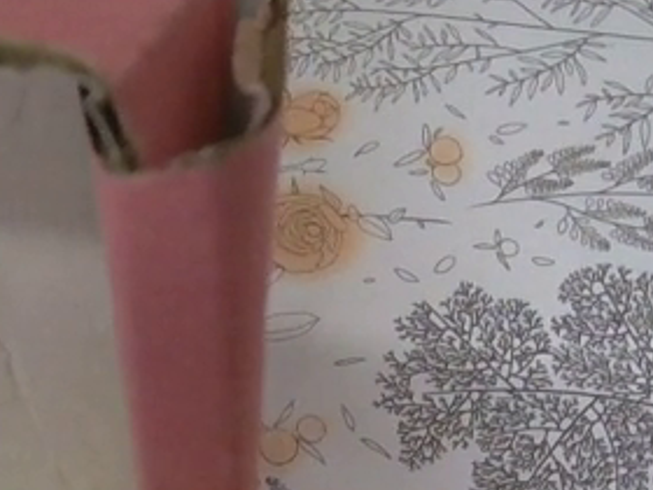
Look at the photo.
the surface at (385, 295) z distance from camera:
285 mm
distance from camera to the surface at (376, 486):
267 mm
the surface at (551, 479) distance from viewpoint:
270 mm
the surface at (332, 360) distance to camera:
277 mm
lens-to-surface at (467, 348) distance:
281 mm
